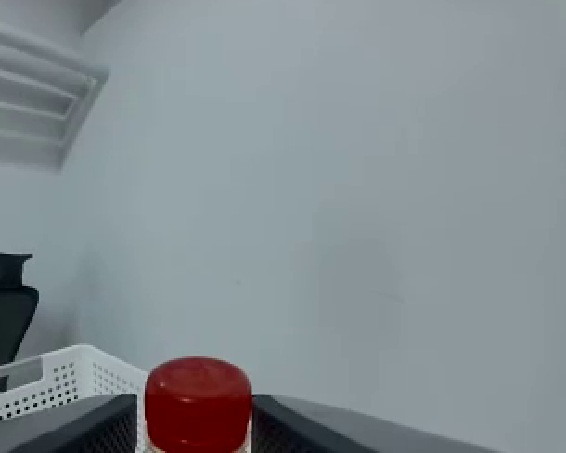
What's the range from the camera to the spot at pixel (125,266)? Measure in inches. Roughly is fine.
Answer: 42 inches
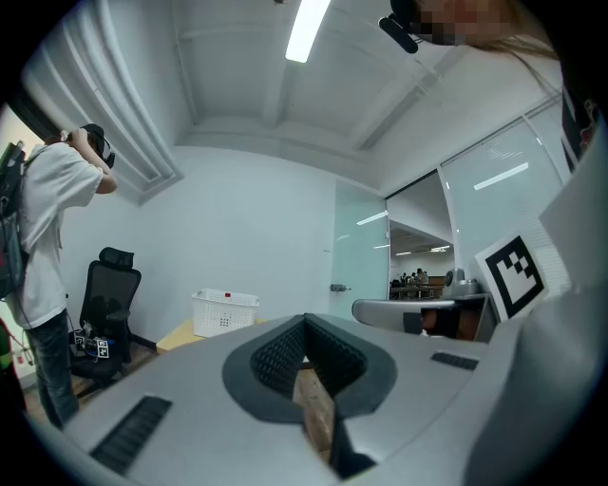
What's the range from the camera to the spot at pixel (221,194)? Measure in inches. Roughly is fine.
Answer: 57 inches
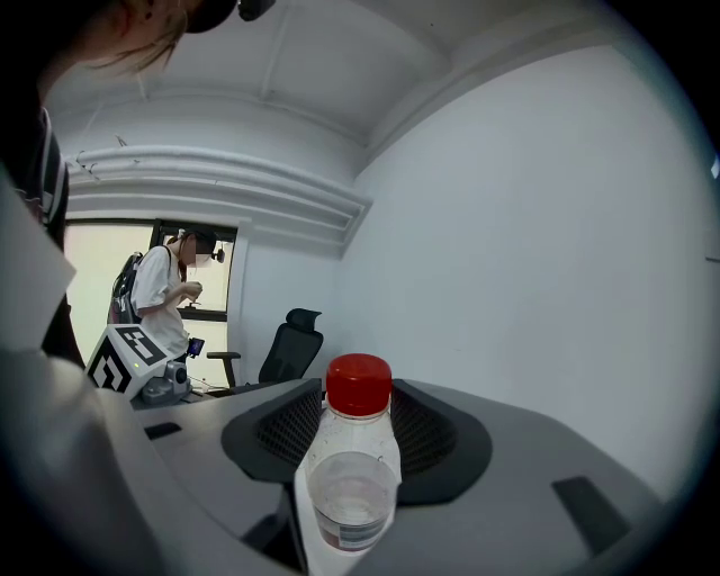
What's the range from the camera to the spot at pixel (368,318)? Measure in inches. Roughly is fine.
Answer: 51 inches
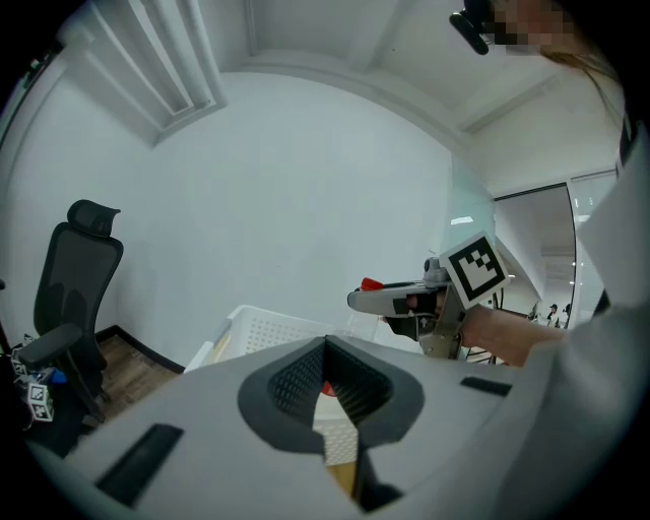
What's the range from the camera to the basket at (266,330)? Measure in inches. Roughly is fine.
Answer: 14 inches
